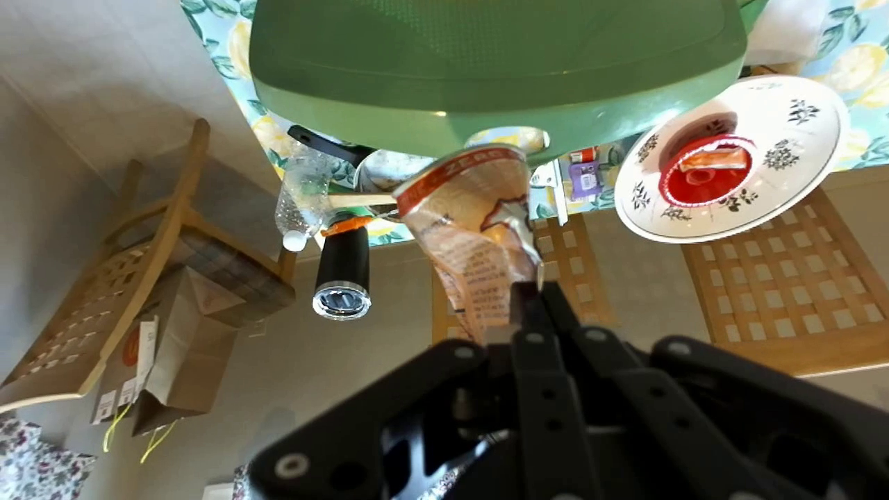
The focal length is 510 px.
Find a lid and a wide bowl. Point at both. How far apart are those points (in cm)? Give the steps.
Lid: at (493, 76), depth ≈ 23.7 cm
Wide bowl: at (810, 129), depth ≈ 76.9 cm
Offset across the image ≈ 53.5 cm
Depth offset = 76.9 − 23.7 = 53.2 cm
Total distance = √(offset across the image² + depth offset²) = √(53.5² + 53.2²) = 75.4 cm
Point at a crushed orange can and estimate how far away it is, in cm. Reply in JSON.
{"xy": [479, 236], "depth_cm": 16.7}
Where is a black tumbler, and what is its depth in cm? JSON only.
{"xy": [343, 263], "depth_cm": 84.5}
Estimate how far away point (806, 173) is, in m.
0.814
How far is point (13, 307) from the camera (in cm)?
140.8
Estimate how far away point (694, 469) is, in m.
0.076
